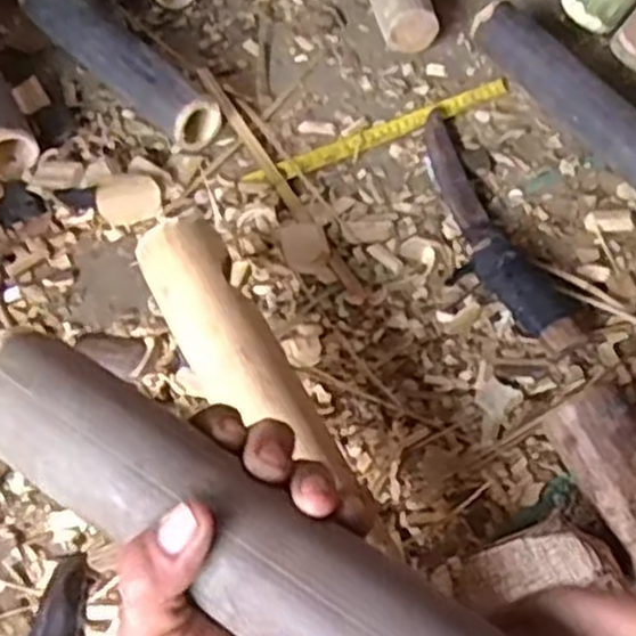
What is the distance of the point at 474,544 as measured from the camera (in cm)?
64.8

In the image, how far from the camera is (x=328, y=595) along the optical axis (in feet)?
1.020

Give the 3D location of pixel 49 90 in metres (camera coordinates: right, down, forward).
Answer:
(-0.271, -0.230, 0.884)

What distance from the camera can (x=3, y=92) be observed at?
0.834 m

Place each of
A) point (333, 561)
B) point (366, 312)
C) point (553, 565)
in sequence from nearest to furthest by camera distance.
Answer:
point (333, 561) < point (553, 565) < point (366, 312)

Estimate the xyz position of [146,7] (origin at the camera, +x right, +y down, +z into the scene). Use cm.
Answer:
(-18.7, -33.9, 94.8)

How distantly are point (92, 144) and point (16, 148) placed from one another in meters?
0.070

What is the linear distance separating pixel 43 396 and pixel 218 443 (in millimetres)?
71

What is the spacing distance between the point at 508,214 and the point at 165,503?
548 mm

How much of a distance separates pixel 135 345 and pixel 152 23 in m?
0.399

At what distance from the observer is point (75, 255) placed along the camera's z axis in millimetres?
790

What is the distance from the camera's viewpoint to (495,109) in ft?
2.865

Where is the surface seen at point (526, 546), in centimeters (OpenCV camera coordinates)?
(14.4, 15.8, 59.2)

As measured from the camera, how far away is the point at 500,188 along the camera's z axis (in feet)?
2.674

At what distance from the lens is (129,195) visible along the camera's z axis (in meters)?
0.804

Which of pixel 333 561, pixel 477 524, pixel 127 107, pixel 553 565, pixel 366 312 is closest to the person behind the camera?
pixel 333 561

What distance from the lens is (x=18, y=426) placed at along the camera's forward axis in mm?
349

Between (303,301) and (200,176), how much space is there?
163mm

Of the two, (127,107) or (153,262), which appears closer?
(153,262)

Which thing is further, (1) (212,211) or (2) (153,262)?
(1) (212,211)

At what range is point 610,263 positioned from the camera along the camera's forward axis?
768mm

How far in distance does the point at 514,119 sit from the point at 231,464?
2.058 ft

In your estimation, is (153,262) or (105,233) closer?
(153,262)
